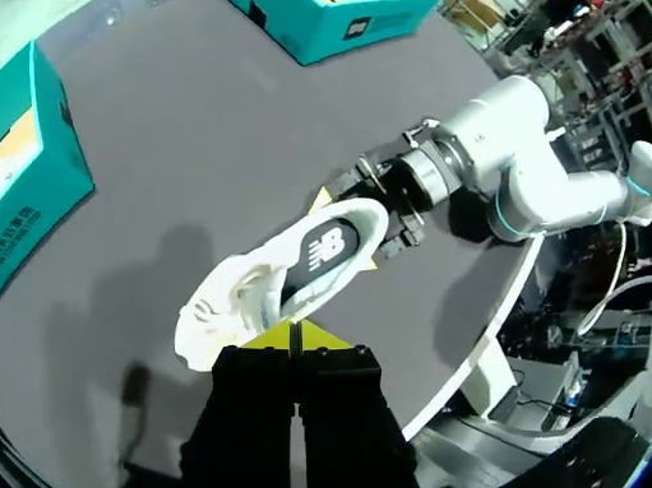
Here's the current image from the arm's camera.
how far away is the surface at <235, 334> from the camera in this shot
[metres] 0.277 metres
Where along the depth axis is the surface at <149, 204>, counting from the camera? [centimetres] 31.0 centimetres
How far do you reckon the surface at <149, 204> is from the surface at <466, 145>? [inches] 16.3 inches
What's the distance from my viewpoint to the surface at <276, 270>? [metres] 0.267 metres
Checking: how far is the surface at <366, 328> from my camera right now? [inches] 15.0 inches
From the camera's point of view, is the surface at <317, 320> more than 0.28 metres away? yes
